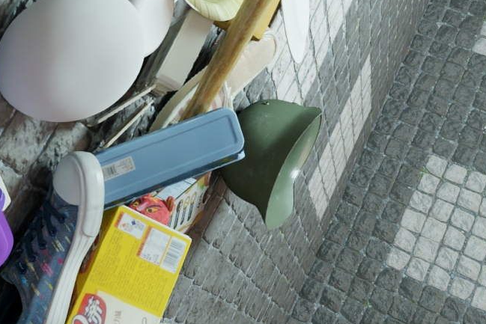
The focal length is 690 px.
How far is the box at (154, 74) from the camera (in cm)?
80.8
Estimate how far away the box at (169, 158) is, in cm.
86.5
